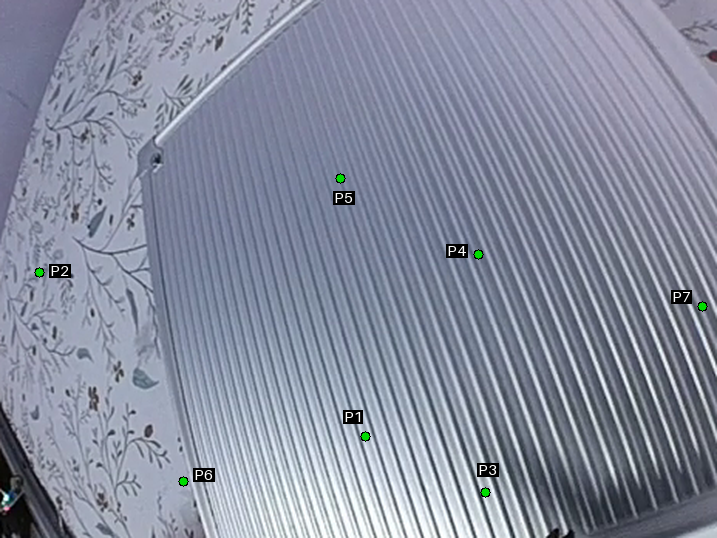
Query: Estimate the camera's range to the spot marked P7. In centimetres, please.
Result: 9.4
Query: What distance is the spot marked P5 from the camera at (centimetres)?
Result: 15.7
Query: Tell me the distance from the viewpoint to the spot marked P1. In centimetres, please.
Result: 13.8
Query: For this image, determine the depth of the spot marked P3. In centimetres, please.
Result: 11.6
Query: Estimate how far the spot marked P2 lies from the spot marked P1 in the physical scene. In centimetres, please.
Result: 44.4
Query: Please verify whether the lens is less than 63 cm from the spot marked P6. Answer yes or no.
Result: Yes.
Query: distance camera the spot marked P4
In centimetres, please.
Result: 12.7
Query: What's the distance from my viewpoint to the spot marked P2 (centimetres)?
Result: 45.1
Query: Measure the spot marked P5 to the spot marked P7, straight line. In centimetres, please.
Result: 10.5
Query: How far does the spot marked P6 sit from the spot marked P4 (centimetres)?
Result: 23.6
